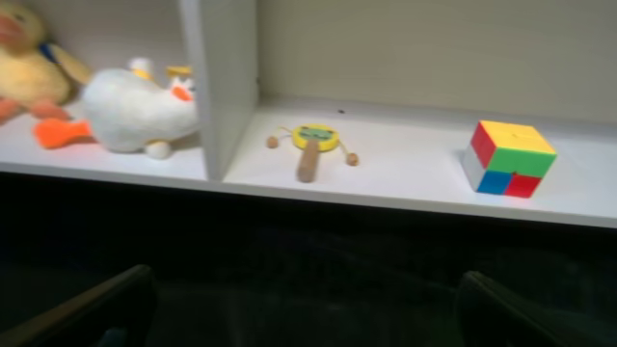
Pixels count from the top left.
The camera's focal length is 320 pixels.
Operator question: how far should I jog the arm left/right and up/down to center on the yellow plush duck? Left by 30 cm and up by 2 cm.
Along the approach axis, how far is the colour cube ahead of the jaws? 17 cm.
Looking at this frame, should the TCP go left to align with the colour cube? No.
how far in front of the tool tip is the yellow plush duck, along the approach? 29 cm.
